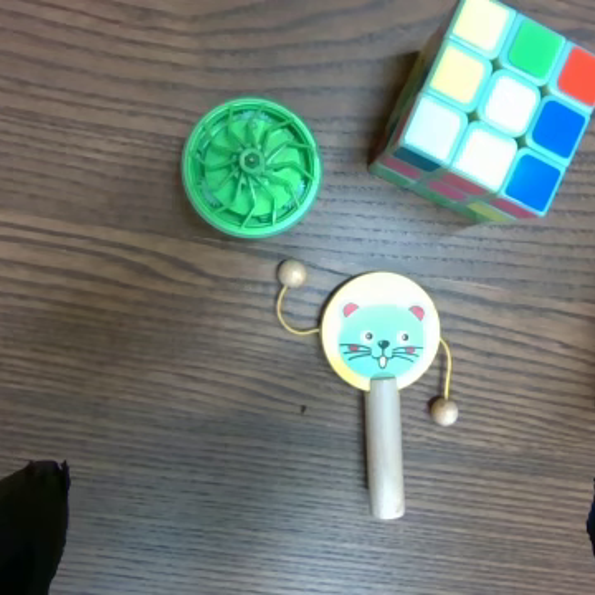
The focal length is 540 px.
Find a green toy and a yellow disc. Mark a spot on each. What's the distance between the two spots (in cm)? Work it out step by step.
Green toy: pixel (252, 166), depth ~ 19.7 cm
Yellow disc: pixel (380, 329), depth ~ 22.3 cm
Gap across the image ~ 7.9 cm
Depth gap = 22.3 - 19.7 = 2.6 cm
Distance = sqrt(gap across the image**2 + depth gap**2) = sqrt(7.9**2 + 2.6**2) = 8.3 cm
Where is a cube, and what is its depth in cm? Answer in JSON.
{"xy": [498, 99], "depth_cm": 17.3}
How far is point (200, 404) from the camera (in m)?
0.226
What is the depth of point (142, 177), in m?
0.215
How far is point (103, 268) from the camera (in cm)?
21.6
